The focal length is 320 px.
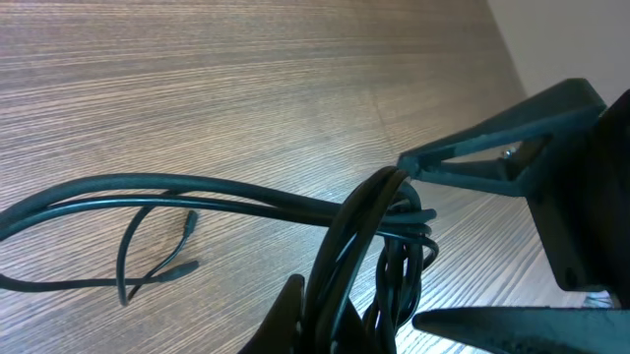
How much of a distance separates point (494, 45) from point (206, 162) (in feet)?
2.152

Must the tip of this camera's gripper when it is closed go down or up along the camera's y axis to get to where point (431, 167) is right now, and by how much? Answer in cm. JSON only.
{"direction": "up", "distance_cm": 3.8}

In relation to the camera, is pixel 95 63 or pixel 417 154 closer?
pixel 417 154

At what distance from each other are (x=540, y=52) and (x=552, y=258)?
67.4 centimetres

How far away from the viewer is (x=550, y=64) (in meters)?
0.640

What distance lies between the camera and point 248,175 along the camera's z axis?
0.300 meters

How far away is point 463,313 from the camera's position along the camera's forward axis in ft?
0.342

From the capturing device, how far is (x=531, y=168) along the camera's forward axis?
14.8cm

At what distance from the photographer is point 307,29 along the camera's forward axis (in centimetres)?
38.3

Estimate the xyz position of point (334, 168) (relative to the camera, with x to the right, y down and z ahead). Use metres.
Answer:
(0.021, -0.010, 0.356)

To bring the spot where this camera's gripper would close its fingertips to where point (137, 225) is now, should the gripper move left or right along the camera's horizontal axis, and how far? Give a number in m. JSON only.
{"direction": "left", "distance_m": 0.132}

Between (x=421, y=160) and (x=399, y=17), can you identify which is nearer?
(x=421, y=160)

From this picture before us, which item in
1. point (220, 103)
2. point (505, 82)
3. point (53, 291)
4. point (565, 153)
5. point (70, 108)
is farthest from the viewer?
point (505, 82)

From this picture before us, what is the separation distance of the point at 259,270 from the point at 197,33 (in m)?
0.231

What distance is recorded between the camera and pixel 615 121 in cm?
12.7

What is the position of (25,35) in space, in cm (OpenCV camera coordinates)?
(-21.2, -10.4, 23.1)

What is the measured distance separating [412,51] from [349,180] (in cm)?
26.1

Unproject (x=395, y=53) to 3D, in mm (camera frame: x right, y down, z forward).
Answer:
(117, -182, 467)

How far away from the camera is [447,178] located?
155 mm

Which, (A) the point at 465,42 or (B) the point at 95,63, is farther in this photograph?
(A) the point at 465,42

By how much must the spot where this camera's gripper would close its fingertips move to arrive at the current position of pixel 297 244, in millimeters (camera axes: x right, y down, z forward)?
(-16, 31, 215)

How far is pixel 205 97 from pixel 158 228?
4.89 inches

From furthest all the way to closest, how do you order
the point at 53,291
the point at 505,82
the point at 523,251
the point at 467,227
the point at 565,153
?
1. the point at 505,82
2. the point at 523,251
3. the point at 467,227
4. the point at 53,291
5. the point at 565,153

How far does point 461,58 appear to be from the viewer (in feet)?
1.865

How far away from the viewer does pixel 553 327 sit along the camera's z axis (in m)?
0.093

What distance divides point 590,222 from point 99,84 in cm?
32.5

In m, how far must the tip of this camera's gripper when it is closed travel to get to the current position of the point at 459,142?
0.088
